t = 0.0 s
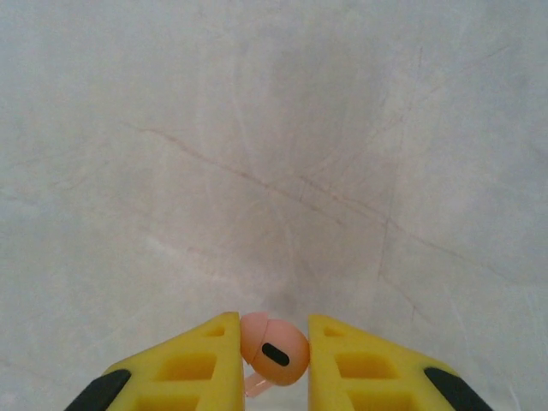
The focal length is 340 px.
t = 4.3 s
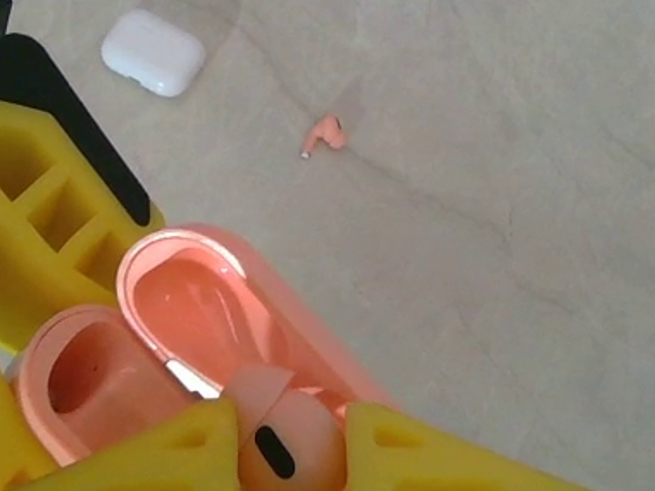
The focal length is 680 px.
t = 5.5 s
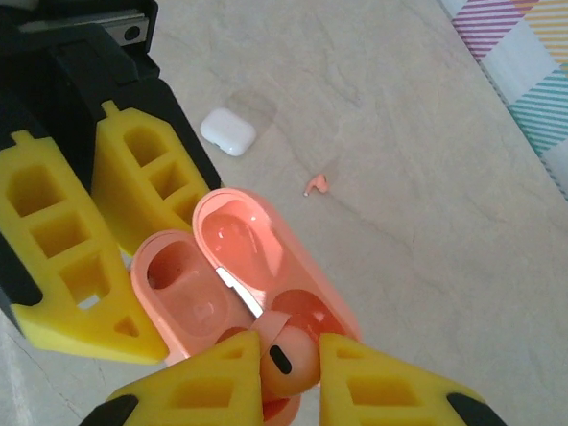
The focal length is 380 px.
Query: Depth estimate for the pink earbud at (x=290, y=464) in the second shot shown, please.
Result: approximately 8.6 centimeters
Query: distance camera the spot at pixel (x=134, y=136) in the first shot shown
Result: approximately 10.1 centimeters
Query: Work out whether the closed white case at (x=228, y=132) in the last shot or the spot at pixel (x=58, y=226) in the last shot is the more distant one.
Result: the closed white case at (x=228, y=132) in the last shot
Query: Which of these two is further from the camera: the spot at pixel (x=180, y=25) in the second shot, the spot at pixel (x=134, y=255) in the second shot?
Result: the spot at pixel (x=180, y=25) in the second shot
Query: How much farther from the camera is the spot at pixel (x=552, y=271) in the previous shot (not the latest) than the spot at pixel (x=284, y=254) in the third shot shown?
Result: 34.8 centimeters
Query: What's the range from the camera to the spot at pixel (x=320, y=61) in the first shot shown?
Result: approximately 8.7 centimeters
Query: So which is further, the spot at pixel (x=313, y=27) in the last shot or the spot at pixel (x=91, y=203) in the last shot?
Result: the spot at pixel (x=313, y=27) in the last shot
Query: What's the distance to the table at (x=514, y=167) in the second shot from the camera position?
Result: approximately 45.8 centimeters
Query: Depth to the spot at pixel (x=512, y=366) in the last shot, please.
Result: approximately 41.6 centimeters
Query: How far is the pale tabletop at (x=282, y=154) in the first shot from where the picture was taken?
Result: approximately 9.7 centimeters
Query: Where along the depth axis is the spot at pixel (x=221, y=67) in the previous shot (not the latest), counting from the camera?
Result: approximately 42.6 centimeters
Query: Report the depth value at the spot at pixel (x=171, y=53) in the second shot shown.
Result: approximately 40.0 centimeters
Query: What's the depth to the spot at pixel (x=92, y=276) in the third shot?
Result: approximately 9.5 centimeters
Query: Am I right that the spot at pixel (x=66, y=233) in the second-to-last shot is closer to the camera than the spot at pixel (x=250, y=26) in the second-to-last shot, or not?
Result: yes
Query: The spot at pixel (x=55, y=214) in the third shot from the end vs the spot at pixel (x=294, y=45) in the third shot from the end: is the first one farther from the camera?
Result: yes
